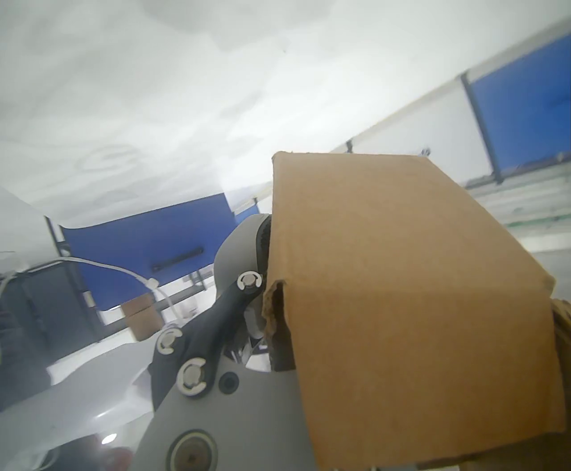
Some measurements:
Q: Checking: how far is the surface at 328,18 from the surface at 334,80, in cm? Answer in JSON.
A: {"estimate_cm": 10.0}
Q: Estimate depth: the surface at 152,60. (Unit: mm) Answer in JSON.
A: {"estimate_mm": 127}
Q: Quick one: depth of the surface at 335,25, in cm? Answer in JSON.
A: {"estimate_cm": 15.3}
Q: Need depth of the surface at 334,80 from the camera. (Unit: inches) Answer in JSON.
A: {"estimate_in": 9.4}
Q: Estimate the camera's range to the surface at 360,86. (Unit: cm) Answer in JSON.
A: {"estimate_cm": 27.4}
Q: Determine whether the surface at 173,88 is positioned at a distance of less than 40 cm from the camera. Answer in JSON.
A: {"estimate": true}
